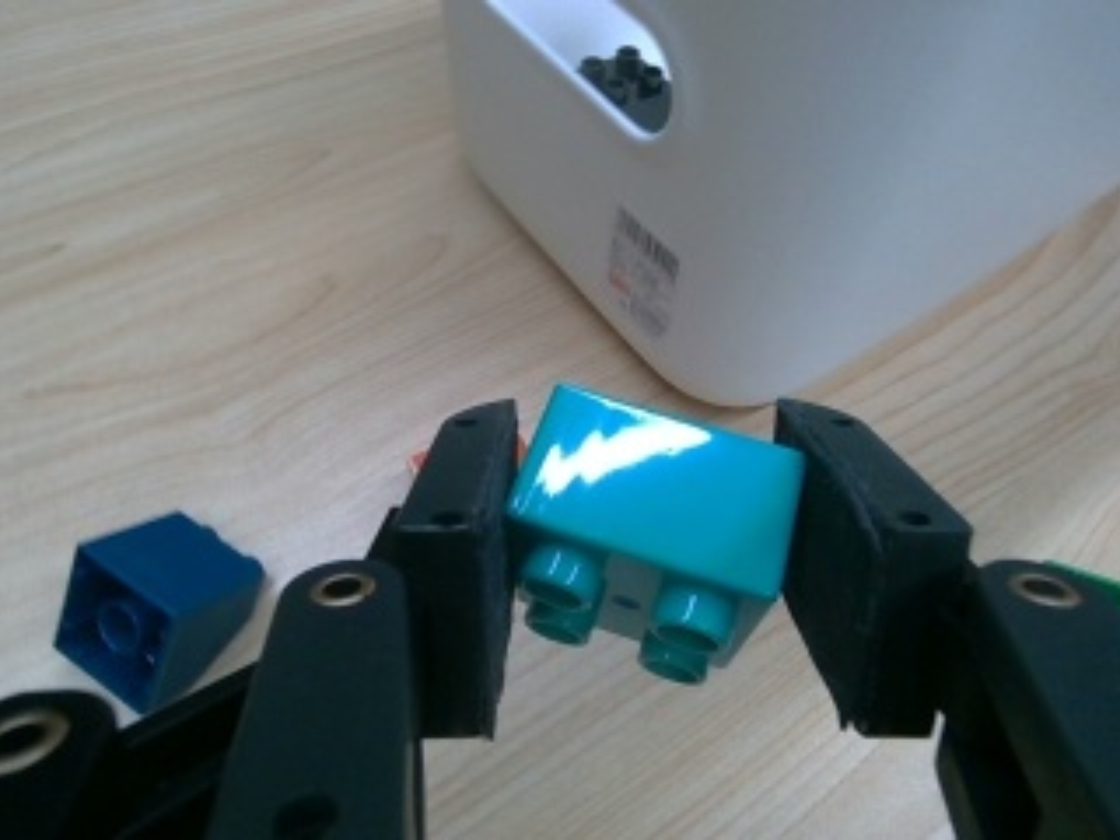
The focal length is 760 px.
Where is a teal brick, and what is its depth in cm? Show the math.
Position in the image: (652, 509)
Edges: (512, 501), (781, 579)
Size in the image = √((781 - 512)² + (579 - 501)²) = 280 px
True size ≈ 2.7 cm
Distance = focal length · true size / size in the image = 760 · 2.7 / 280 = 7.3 cm
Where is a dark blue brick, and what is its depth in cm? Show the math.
Position in the image: (155, 603)
Edges: (81, 544), (217, 654)
Size in the image = √((217 - 81)² + (654 - 544)²) = 175 px
True size ≈ 4.1 cm
Distance = focal length · true size / size in the image = 760 · 4.1 / 175 = 17.8 cm
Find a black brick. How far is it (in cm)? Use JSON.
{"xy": [631, 78], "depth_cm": 29.2}
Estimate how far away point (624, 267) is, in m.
0.215
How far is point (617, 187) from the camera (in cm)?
19.5
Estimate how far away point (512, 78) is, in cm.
21.4
